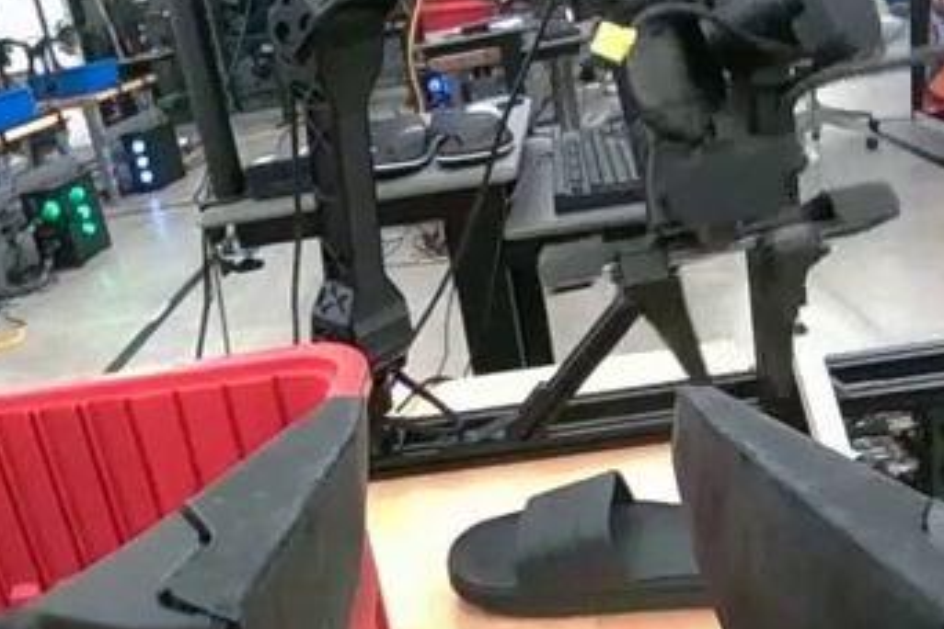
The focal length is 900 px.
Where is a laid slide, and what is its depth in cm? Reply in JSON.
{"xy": [586, 555], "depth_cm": 57.3}
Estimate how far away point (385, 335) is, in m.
0.750
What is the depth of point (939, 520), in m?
0.069
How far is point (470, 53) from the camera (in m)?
3.405
